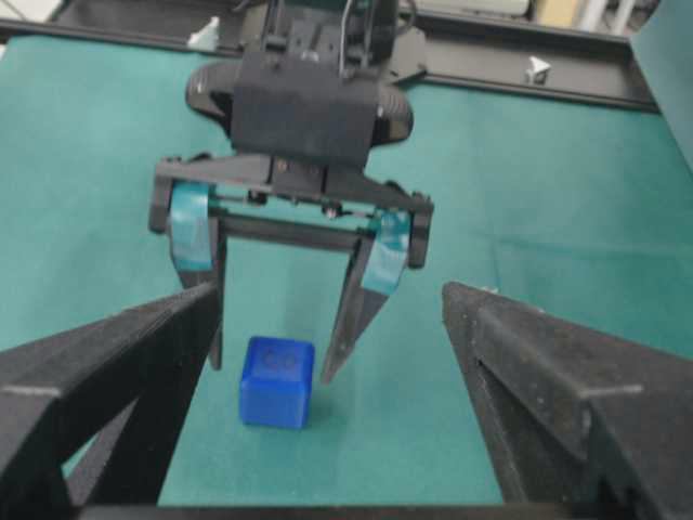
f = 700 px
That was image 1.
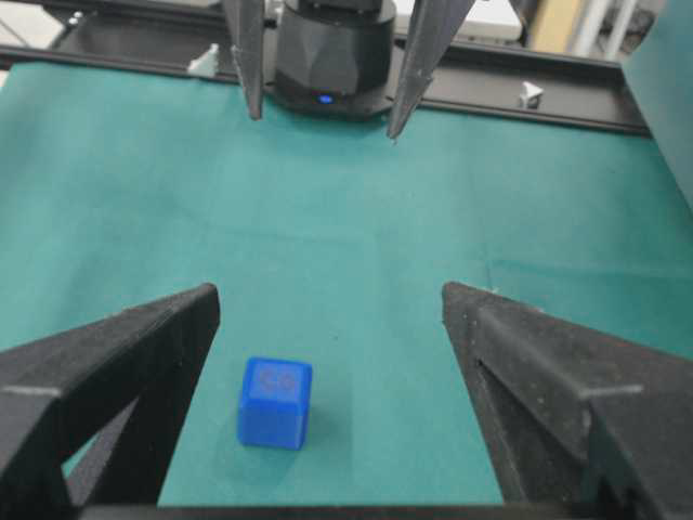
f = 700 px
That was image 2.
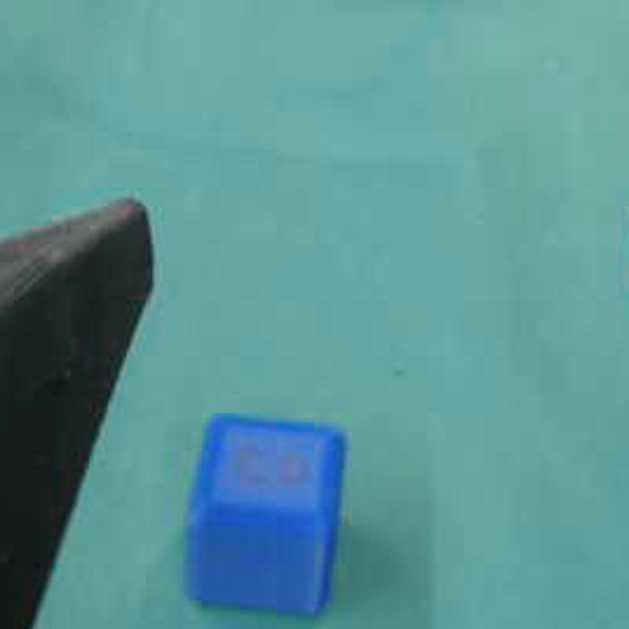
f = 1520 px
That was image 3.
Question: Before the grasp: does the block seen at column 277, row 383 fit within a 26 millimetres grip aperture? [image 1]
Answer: no

